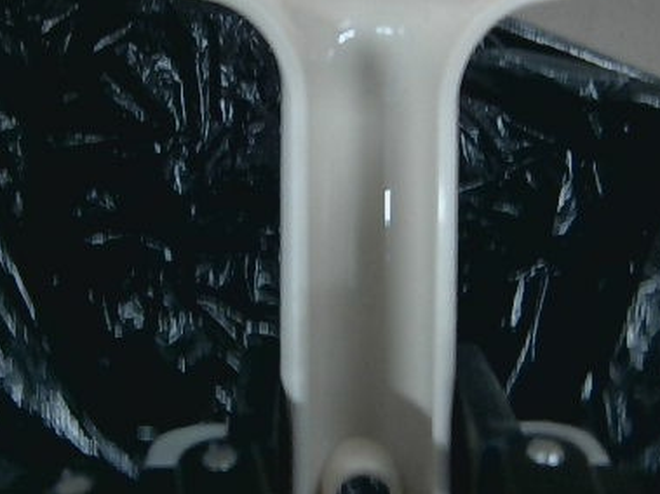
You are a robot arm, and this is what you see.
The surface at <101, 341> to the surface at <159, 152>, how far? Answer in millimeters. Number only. 82
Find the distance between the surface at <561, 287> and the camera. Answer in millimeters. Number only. 329
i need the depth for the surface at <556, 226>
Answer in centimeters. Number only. 32.7
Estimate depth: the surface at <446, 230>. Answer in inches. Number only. 5.7
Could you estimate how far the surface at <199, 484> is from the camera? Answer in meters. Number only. 0.103
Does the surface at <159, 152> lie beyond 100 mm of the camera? Yes
